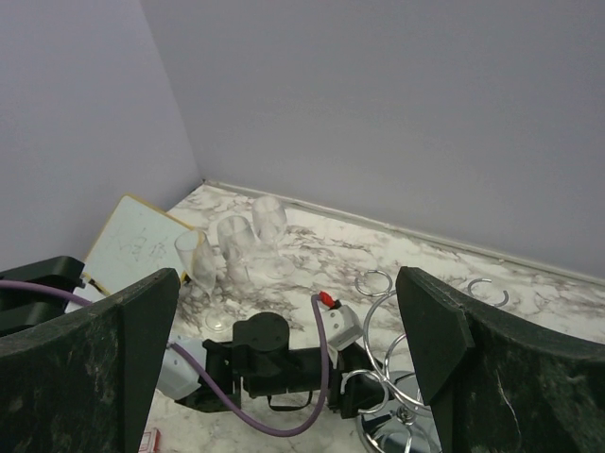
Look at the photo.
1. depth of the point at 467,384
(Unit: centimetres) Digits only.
8.9
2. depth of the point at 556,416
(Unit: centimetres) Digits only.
6.1
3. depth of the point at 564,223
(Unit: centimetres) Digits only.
70.8
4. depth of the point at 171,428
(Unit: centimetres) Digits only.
58.5
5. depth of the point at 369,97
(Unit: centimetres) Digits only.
75.0
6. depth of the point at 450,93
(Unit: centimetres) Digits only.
66.9
